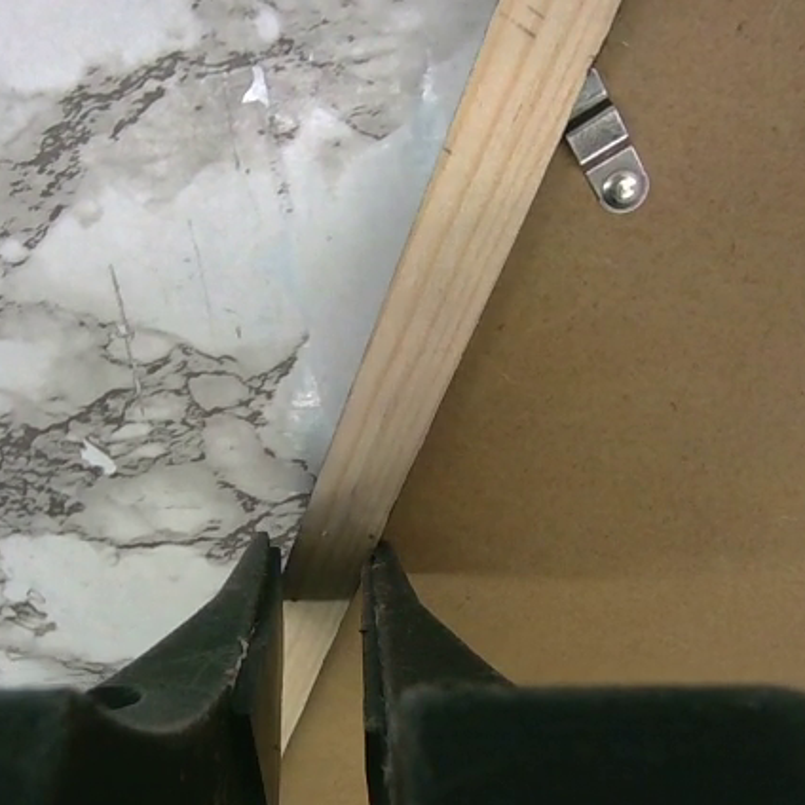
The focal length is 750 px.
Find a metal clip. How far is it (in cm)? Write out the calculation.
Pixel: (597, 133)
Endpoints: (578, 100), (637, 208)
Size in pixels = √((637 − 578)² + (208 − 100)²) = 123 px
Real size ≈ 2.0 cm
Distance from the camera = focal length × real size / size in pixels = 750 × 2.0 / 123 = 12.2 cm
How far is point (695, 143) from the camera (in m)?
0.12
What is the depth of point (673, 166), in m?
0.12
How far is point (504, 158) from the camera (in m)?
0.12
